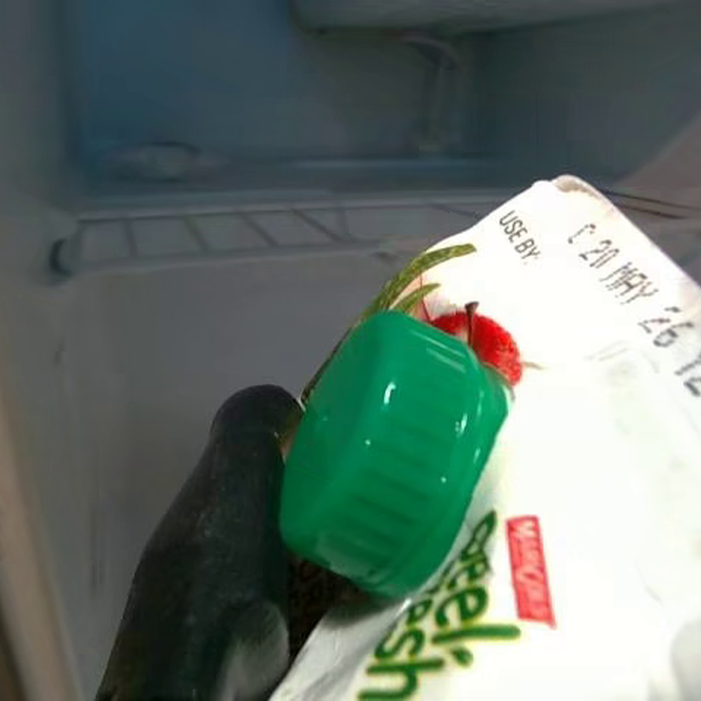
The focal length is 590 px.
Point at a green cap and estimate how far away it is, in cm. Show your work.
Location: (405, 416)
Opposite edges: (340, 573), (439, 331)
Size in pixels = √((439 - 340)² + (573 - 331)²) = 261 px
Actual size ≈ 2.8 cm
Distance from the camera = focal length × actual size / size in pixels = 590 × 2.8 / 261 = 6.3 cm
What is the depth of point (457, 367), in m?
0.064
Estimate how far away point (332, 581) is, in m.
0.066
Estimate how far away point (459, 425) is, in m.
0.061
